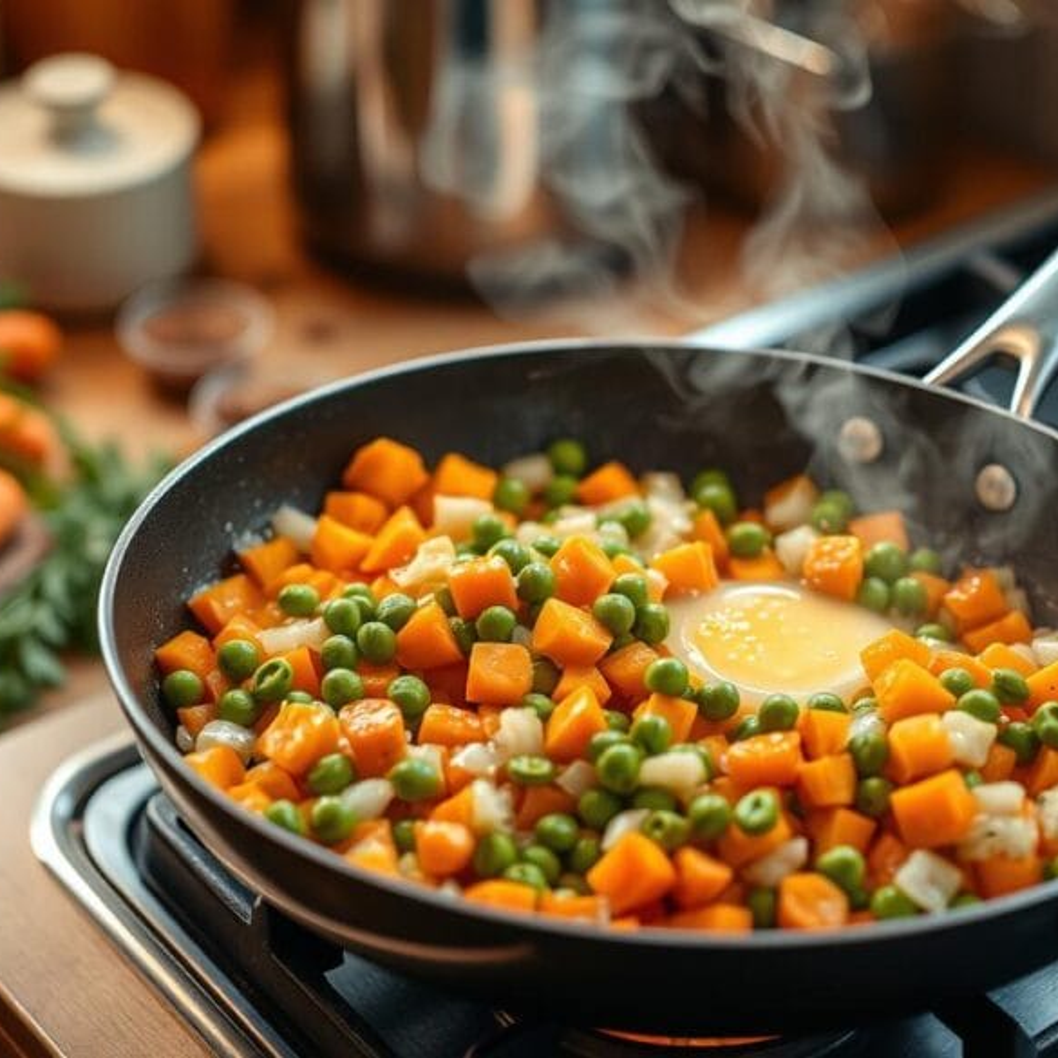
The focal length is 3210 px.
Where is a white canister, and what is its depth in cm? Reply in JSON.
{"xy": [75, 181], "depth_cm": 136.4}
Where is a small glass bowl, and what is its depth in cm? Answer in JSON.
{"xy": [192, 328], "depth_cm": 136.3}
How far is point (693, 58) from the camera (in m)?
1.372
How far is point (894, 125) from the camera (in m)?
1.373
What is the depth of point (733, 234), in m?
1.427
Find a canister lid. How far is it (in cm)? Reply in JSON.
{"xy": [73, 131], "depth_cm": 137.3}
